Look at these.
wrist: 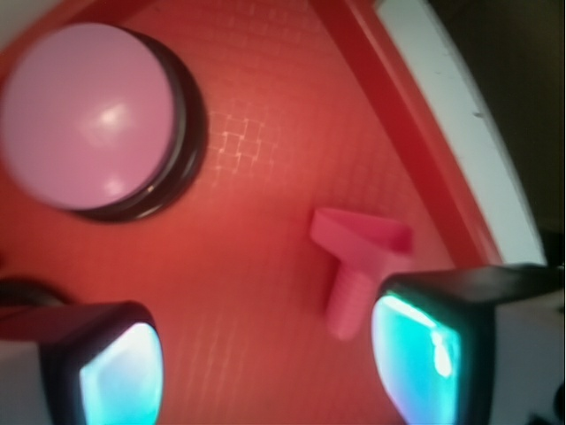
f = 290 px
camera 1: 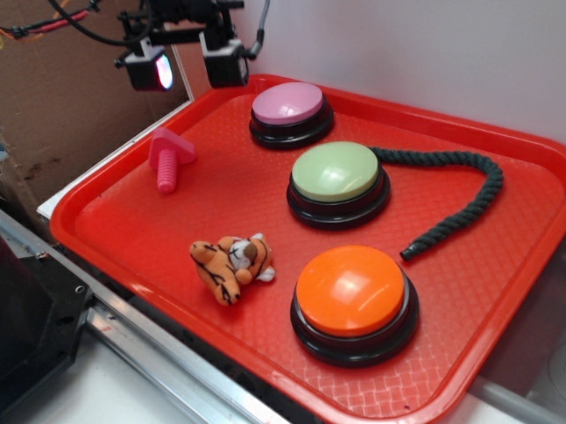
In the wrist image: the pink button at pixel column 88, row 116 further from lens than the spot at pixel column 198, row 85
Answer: no
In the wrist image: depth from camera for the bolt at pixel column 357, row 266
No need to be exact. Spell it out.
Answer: eleven centimetres
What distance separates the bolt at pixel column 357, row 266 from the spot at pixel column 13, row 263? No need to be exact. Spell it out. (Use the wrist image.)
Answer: sixteen centimetres
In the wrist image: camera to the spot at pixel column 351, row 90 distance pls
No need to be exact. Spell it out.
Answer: thirteen centimetres
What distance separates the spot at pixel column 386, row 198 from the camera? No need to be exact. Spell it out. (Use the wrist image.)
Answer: fourteen centimetres
